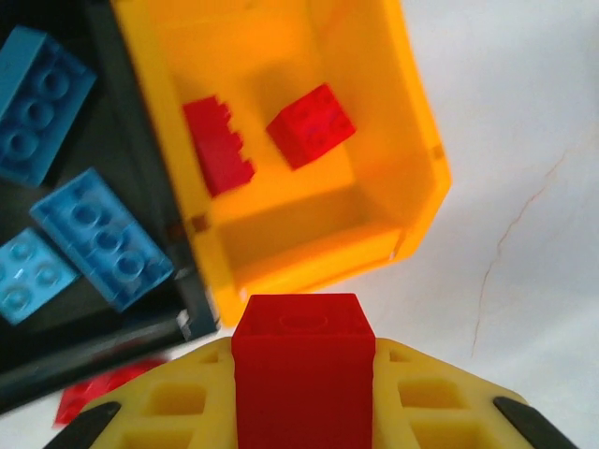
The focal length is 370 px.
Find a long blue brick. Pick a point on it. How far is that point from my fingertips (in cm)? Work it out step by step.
Where the fingertips would meet: pixel (306, 360), depth ≈ 9.4 cm
Long blue brick: pixel (81, 215), depth ≈ 17.7 cm
Forward = object depth - fingertip depth = 17.7 - 9.4 = 8.3 cm
Right of the fingertips ≈ -10.7 cm
Down from the fingertips ≈ -3.9 cm
Total distance = sqrt(forward^2 + right^2 + down^2) = sqrt(8.3^2 + (-10.7)^2 + (-3.9)^2) = 14.1 cm
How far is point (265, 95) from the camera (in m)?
0.222
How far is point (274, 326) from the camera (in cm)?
8.1
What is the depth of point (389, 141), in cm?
19.4
